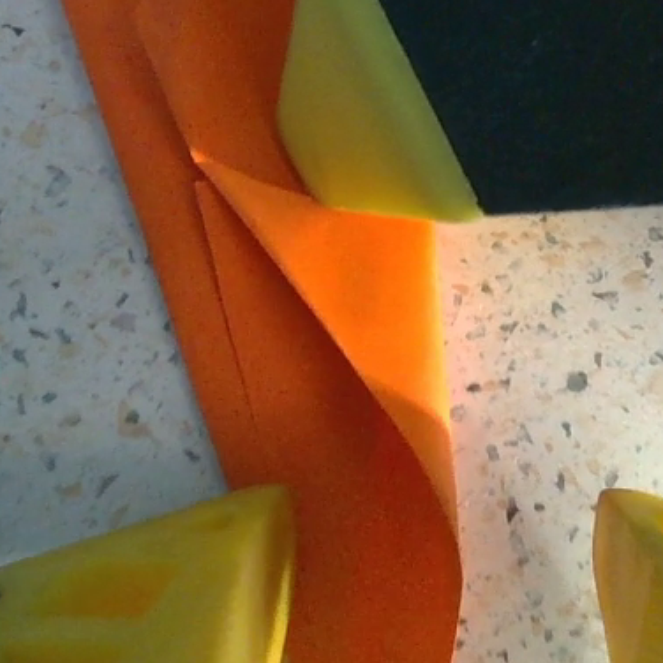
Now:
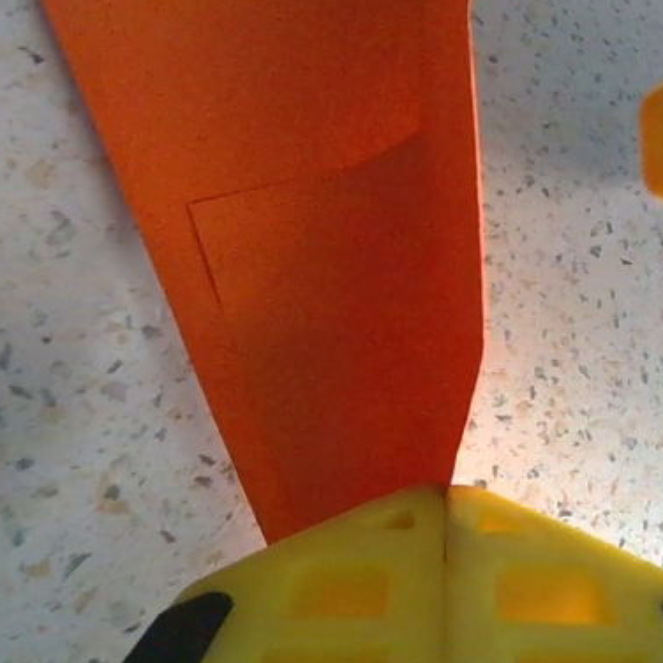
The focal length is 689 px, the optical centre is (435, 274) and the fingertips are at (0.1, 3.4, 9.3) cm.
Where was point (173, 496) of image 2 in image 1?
[193, 417]
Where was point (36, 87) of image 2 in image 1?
[22, 56]
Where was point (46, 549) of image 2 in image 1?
[77, 471]
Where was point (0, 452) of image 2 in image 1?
[27, 389]
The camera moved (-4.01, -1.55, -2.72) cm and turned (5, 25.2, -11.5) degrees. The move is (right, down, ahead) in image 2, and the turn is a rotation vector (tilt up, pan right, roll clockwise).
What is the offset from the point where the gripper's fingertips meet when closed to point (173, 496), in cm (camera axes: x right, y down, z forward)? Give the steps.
Match in image 1: (193, 417)
Lens distortion: small
Corrected for the turn = (193, 417) rotated by (-5, -25.2, 11.5) degrees = (-300, 433)
Shift in x = -300 - 173 = -473 px
Pixels from centre = -300 - 435 = -735 px
Depth = (focal length × move right - pixels from centre × move ahead) / shift = (689 × (-4.01) - (-735) × (-2.72)) / (-473) = (-2762.89 - 1999.2) / (-473) = -4762.09 / (-473) = 10.1 cm
Right of the camera = (x - centre x) × depth / focal length = (173 - 435) × 10.1 / 689 = -3.8 cm
Down from the camera = (y - centre y) × depth / focal length = (496 - 274) × 10.1 / 689 = 3.3 cm
From the fingertips = (right, down, depth) - fingertips = (-3.8, 3.3, 10.1) - (0.1, 3.4, 9.3) = (-3.9, -0.1, 0.8) cm
If I closed now, would that point be between the fingertips? maybe
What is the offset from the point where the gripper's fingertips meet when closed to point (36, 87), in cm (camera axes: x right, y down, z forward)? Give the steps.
Match in image 1: (22, 56)
Lens distortion: small
Corrected for the turn = (22, 56) rotated by (-5, -25.2, 11.5) degrees = (-466, -119)
Shift in x = -466 - 36 = -502 px
Pixels from centre = -466 - 435 = -901 px
Depth = (focal length × move right - pixels from centre × move ahead) / shift = (689 × (-4.01) - (-901) × (-2.72)) / (-502) = (-2762.89 - 2450.72) / (-502) = -5213.61 / (-502) = 10.4 cm
Right of the camera = (x - centre x) × depth / focal length = (36 - 435) × 10.4 / 689 = -6.0 cm
Down from the camera = (y - centre y) × depth / focal length = (87 - 274) × 10.4 / 689 = -2.8 cm
From the fingertips = (right, down, depth) - fingertips = (-6.0, -2.8, 10.4) - (0.1, 3.4, 9.3) = (-6.1, -6.2, 1.1) cm
If I closed now, would that point be between the fingertips? no
